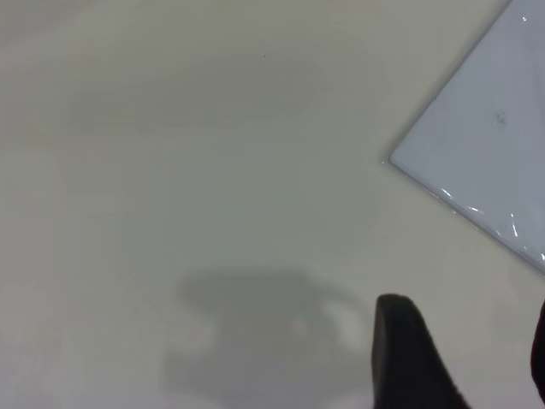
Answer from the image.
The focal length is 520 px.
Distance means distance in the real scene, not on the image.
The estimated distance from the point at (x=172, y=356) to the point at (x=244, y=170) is 15.3 cm.
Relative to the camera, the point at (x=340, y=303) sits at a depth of 40.1 cm.
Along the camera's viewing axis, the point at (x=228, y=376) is 39.1 cm out.
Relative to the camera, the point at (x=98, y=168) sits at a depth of 42.4 cm.
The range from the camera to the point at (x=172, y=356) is 39.4 cm.
